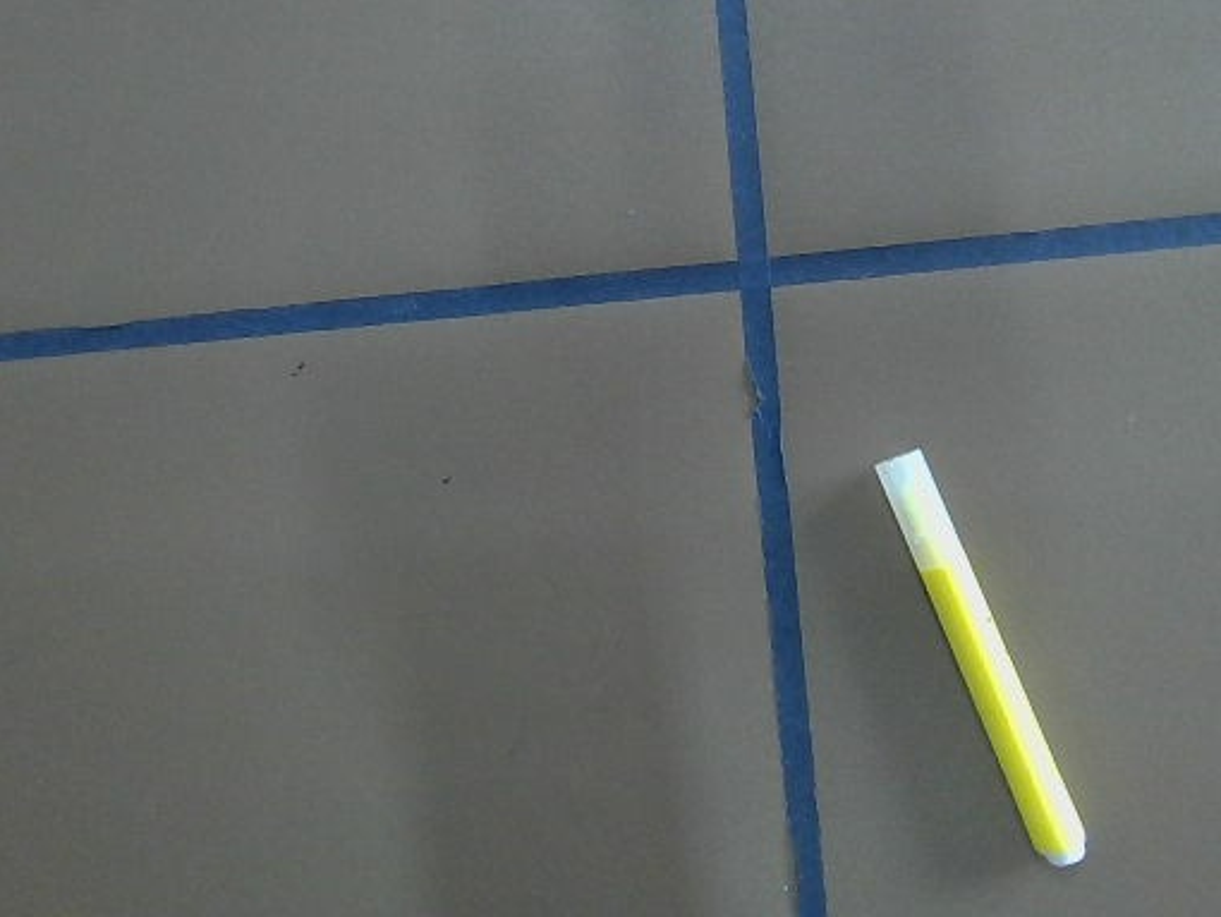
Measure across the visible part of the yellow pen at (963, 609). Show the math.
Real span: about 13.3 cm
Edge pixels: (899, 457), (1070, 863)
Apparent span = sqrt((1070 - 899)^2 + (863 - 457)^2) = 441 px
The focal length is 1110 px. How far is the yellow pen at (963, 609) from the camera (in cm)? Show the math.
Distance = focal length * real span / apparent span = 1110 * 13.3 / 441 = 33.5 cm
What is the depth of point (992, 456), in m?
0.36
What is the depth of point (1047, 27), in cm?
36.5
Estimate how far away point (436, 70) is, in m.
0.39
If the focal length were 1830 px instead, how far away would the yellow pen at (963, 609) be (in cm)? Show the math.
Distance = focal length * real span / apparent span = 1830 * 13.3 / 441 = 55.2 cm
